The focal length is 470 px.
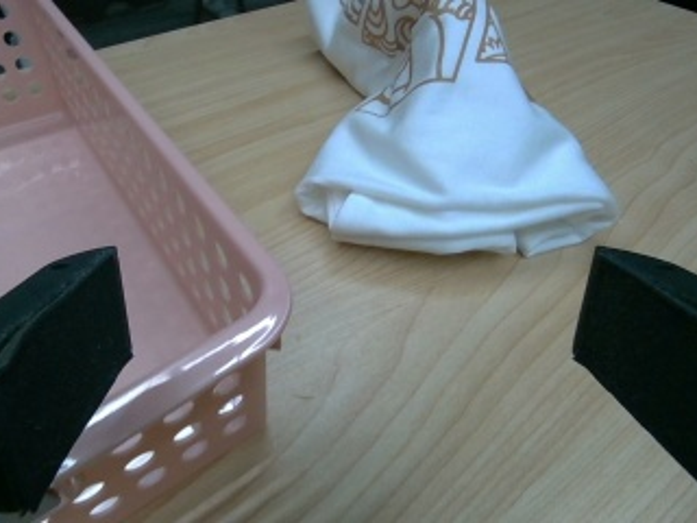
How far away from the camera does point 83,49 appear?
20.0 centimetres

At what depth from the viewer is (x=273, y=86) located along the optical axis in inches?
13.79

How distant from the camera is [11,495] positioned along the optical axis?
0.058 meters

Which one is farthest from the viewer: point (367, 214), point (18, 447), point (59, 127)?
point (59, 127)

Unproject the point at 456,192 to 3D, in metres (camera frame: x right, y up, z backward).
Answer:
(0.049, 0.032, -0.224)

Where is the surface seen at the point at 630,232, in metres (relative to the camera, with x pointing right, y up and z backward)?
(0.153, 0.016, -0.269)

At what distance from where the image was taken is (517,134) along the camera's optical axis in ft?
0.764

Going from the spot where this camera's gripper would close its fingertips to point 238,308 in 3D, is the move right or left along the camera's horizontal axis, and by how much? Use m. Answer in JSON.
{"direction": "left", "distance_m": 0.037}

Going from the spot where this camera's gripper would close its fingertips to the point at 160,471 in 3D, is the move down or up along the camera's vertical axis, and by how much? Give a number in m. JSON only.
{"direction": "down", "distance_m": 0.059}

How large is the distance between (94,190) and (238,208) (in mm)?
83

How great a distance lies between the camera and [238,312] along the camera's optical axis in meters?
0.152

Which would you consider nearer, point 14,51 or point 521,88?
point 521,88

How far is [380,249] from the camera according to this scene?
24.5 cm

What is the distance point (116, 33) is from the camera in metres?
1.755

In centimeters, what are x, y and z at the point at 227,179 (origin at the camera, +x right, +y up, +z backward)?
(-7.2, 4.8, -27.3)

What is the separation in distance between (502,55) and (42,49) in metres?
0.268

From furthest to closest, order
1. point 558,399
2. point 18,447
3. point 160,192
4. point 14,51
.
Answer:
1. point 14,51
2. point 558,399
3. point 160,192
4. point 18,447

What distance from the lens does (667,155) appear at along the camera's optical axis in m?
0.321

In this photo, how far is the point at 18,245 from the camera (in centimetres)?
22.5

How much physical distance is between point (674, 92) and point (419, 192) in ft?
0.916

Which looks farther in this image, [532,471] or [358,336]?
[358,336]

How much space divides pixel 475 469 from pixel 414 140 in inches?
5.81

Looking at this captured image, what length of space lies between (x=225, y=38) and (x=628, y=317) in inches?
16.08

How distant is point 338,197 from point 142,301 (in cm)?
10.6

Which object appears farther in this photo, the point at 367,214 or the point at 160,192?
the point at 367,214

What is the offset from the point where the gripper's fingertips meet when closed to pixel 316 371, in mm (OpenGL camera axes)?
(-15, -39, -83)

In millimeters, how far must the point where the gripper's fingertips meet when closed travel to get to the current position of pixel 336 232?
121
